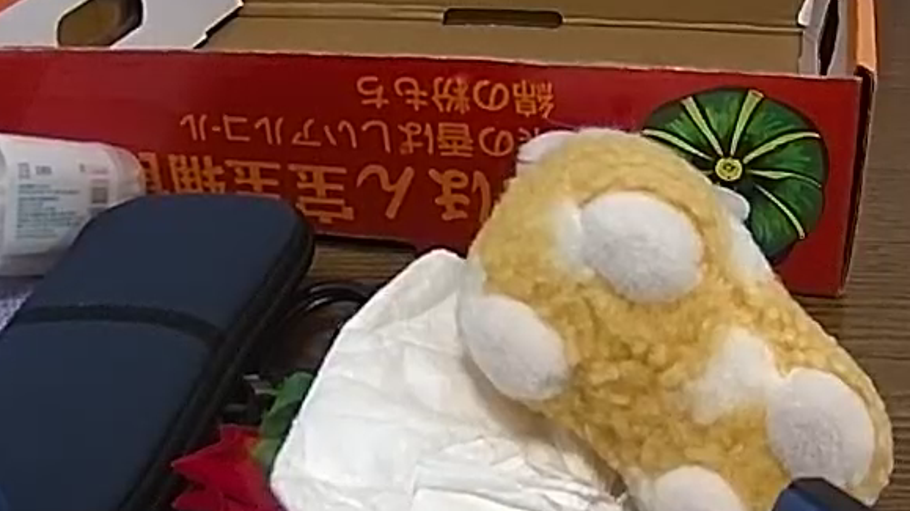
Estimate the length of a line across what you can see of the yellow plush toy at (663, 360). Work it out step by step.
Actual span ≈ 5.3 cm
Edges: (584, 444), (762, 255)
Span in pixels = √((762 - 584)² + (444 - 255)²) = 260 px
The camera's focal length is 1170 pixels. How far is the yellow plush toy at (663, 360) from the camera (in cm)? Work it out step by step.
Distance = focal length · actual span / span in pixels = 1170 · 5.3 / 260 = 23.9 cm
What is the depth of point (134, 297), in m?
0.296
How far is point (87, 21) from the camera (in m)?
0.513
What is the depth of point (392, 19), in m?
0.581
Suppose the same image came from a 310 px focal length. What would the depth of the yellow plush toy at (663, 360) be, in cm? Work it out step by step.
Distance = focal length · actual span / span in pixels = 310 · 5.3 / 260 = 6.3 cm
